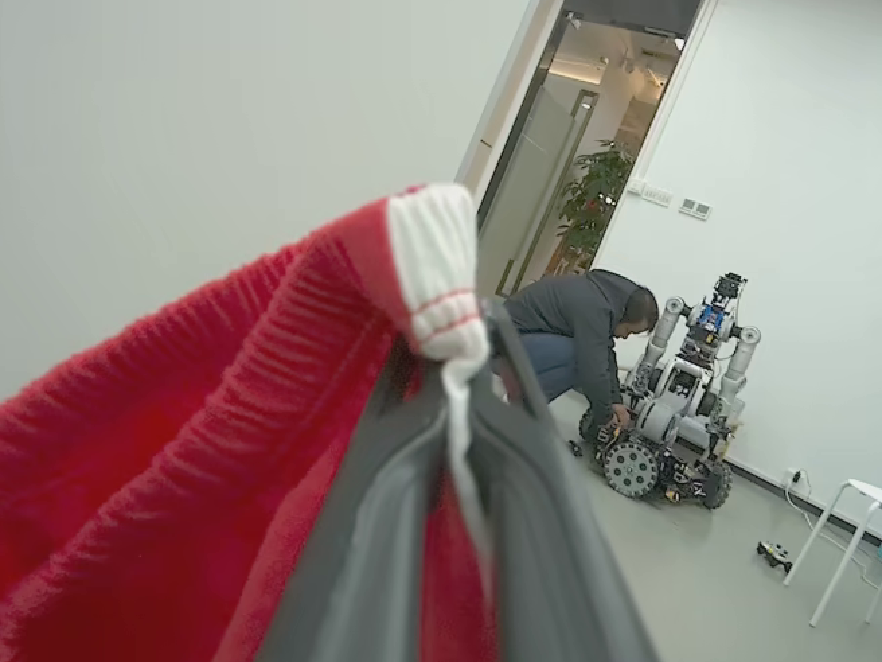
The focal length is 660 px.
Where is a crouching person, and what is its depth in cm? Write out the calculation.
Pixel: (578, 339)
Edges: (559, 396), (589, 271)
Apparent span = √((589 - 559)² + (396 - 271)²) = 129 px
Actual span ≈ 55.6 cm
Distance = focal length × actual span / apparent span = 660 × 55.6 / 129 = 284.5 cm
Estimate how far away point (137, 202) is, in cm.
65.0
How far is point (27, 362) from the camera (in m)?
0.62
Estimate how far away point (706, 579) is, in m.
2.21
